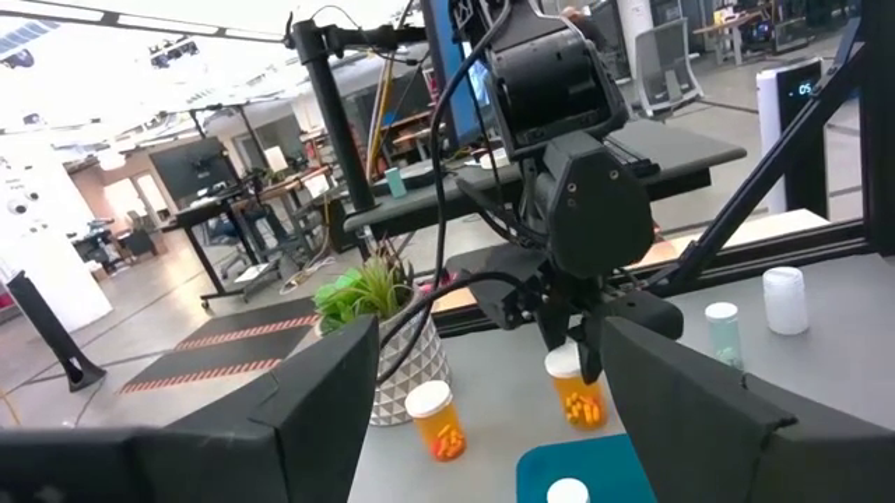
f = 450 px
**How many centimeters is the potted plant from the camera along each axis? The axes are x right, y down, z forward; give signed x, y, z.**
(-8.6, 3.8, 48.8)

